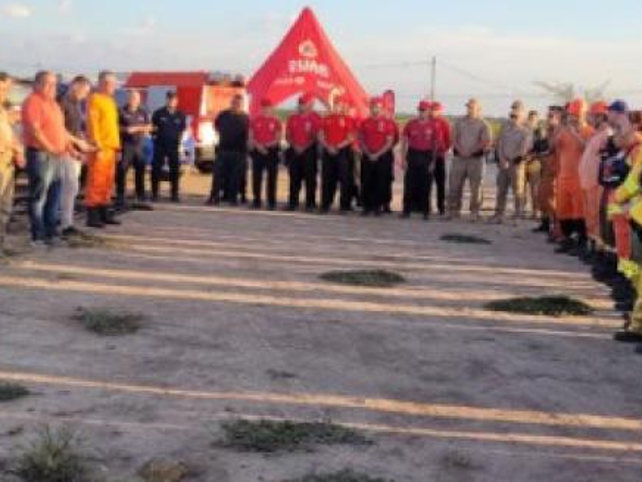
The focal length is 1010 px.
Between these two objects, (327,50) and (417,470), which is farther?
(327,50)

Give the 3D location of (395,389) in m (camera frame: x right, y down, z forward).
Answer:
(0.44, 0.89, 5.99)

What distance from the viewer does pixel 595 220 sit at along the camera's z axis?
1166cm

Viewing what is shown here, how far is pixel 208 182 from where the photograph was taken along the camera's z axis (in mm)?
22092

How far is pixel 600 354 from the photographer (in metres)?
7.18

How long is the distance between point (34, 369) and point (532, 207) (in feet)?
41.9

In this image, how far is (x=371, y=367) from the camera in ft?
21.3

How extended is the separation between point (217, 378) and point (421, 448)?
5.29 feet

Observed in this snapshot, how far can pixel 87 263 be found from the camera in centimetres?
1012

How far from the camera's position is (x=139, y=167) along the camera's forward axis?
15.7 m

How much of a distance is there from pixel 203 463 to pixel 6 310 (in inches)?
146

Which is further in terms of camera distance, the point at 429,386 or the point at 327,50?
the point at 327,50

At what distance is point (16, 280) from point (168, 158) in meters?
7.88

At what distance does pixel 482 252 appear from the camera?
12.5 meters

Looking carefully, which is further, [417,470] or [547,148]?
[547,148]

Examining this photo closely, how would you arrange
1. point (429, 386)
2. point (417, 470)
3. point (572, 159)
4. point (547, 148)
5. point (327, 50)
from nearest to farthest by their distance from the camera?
point (417, 470), point (429, 386), point (572, 159), point (547, 148), point (327, 50)

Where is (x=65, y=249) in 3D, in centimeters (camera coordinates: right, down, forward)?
(-277, 10, 1095)

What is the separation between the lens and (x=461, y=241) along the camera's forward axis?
533 inches

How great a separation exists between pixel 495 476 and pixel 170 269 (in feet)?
19.7

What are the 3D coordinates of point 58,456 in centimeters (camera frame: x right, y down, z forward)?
(-112, 92, 430)

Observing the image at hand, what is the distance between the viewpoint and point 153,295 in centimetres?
862

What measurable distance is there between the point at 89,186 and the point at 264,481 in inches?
355

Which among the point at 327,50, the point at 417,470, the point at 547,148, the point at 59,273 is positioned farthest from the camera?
the point at 327,50
